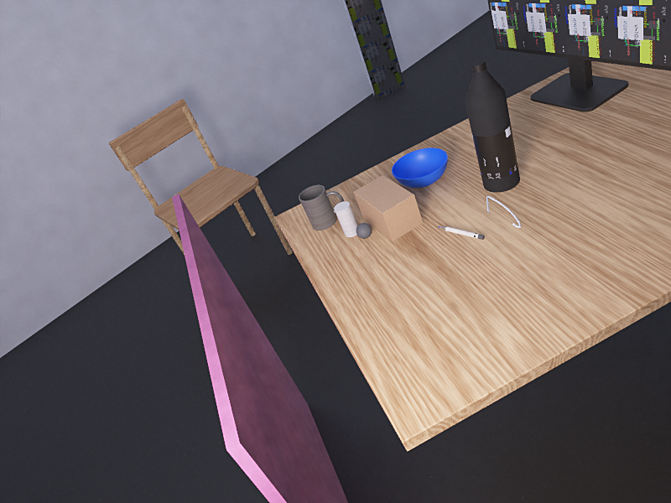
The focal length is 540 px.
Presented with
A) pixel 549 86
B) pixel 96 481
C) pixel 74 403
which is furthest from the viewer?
pixel 74 403

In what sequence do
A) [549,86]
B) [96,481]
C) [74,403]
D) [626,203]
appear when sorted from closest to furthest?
[626,203], [549,86], [96,481], [74,403]

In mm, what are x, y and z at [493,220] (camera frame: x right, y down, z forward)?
(361, -72, 1237)

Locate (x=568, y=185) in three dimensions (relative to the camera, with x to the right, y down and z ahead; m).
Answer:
(0.533, -0.151, 1.241)

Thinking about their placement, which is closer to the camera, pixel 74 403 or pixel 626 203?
pixel 626 203

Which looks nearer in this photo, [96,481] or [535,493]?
[535,493]

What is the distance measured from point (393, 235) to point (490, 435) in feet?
2.59

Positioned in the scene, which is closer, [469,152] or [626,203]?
[626,203]

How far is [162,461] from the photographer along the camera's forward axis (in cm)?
204.8

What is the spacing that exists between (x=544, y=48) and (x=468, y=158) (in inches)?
16.24

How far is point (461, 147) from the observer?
153.8cm

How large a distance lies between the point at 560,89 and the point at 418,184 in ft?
1.84

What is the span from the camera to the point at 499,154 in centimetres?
124.7

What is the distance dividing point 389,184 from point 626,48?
671 mm

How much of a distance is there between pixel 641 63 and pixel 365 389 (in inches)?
52.38

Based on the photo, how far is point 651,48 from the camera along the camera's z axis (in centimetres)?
128.0

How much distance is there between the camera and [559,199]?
121.3 centimetres

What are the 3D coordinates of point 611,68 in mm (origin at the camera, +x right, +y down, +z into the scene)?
(810, -539, 1594)

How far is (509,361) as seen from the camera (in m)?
0.93

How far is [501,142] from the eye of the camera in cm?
123.1

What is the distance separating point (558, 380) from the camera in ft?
5.72

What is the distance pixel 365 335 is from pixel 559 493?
0.83 meters

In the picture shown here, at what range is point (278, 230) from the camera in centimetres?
274.8
